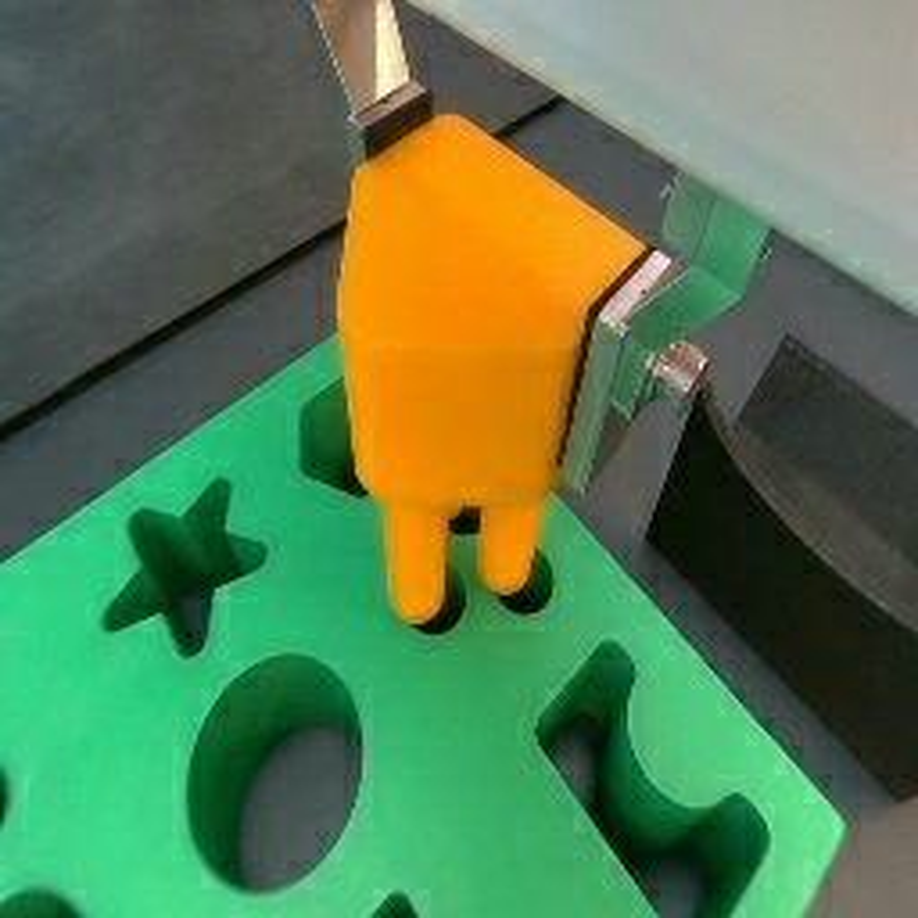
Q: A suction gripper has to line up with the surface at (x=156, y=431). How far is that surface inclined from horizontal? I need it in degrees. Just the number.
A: 0
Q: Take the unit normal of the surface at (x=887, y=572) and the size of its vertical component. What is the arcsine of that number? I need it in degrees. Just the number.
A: 86
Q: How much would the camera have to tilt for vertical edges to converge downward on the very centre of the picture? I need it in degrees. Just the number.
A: 40
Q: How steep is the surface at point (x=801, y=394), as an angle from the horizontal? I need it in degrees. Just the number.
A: 54
